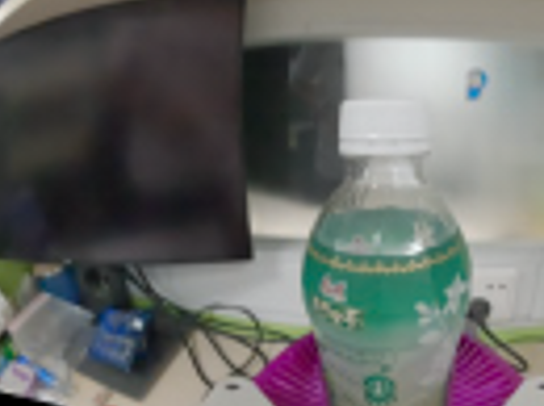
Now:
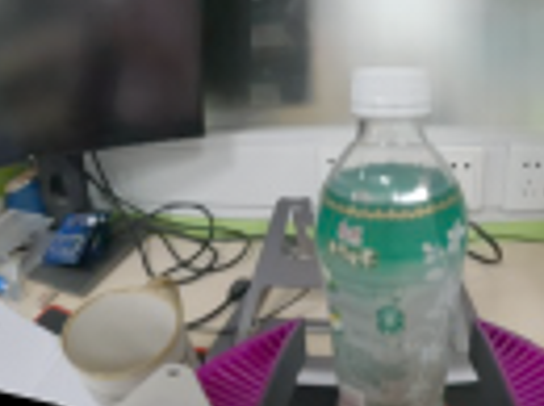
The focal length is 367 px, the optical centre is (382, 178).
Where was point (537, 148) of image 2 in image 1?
out of view
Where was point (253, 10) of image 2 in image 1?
[295, 127]
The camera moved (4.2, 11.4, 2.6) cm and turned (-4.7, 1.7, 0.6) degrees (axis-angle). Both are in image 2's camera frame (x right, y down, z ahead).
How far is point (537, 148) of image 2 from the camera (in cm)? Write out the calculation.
Same point in image 1: out of view, so can't triangulate
Depth by eye ≈ 41.8 cm
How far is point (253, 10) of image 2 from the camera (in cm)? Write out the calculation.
Same point in image 1: (295, 127)
Lens distortion: too large to triangulate
Depth by eye ≈ 40.9 cm
